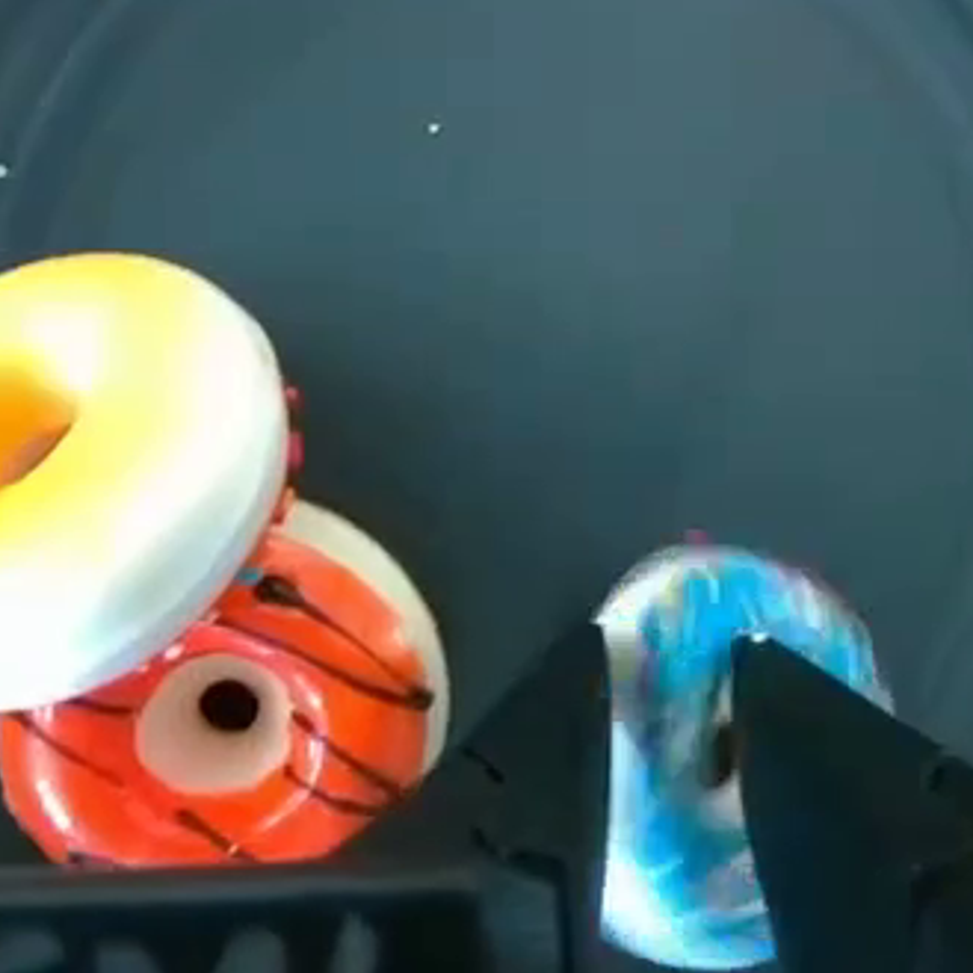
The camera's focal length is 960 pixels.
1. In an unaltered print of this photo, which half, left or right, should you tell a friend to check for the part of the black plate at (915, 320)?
right
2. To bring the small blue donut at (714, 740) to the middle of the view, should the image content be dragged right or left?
left
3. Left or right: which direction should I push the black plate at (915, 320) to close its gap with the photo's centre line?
left
